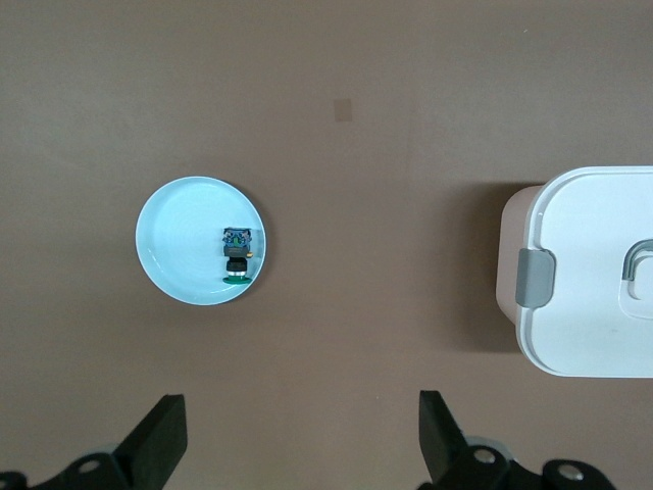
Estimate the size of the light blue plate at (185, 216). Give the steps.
Actual size ≈ 18.3 cm
Edges: (136, 240), (264, 240)
Size in the image = 264 - 136 = 128 px
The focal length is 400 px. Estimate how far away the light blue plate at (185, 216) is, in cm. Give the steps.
Depth = focal length * actual size / size in the image = 400 * 18.3 / 128 = 57.2 cm
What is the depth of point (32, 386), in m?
0.617
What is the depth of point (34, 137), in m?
0.553
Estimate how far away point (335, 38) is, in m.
0.527
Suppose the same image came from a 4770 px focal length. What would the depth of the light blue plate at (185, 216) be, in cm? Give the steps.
Depth = focal length * actual size / size in the image = 4770 * 18.3 / 128 = 682.0 cm
